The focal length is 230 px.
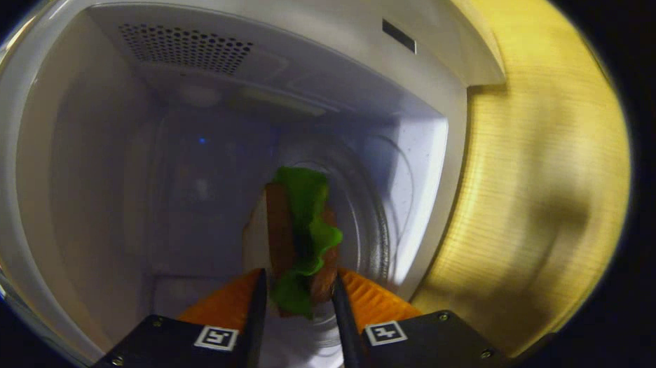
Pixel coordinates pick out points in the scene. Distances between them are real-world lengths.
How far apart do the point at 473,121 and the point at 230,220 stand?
33.9 cm

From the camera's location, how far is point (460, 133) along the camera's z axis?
0.118m

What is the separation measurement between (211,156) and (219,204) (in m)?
0.084

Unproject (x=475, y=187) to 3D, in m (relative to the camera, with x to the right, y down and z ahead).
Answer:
(0.110, 0.004, 0.139)

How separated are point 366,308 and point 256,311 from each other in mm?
47

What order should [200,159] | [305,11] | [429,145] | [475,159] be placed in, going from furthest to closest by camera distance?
[200,159] → [475,159] → [429,145] → [305,11]

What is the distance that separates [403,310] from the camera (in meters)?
0.078

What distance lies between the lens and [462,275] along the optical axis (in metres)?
0.136

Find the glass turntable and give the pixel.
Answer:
(369, 201)

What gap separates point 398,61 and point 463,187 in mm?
120

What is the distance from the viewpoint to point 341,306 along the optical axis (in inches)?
3.49

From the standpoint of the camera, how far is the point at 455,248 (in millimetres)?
146

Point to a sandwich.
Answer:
(296, 236)

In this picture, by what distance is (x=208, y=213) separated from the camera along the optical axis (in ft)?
0.977

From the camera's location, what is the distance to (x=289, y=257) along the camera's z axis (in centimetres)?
11.7

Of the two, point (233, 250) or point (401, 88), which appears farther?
point (233, 250)

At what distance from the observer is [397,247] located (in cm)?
13.8

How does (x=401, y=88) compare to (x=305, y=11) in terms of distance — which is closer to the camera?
(x=305, y=11)

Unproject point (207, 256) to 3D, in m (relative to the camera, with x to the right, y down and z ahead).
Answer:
(-0.186, 0.134, 0.300)
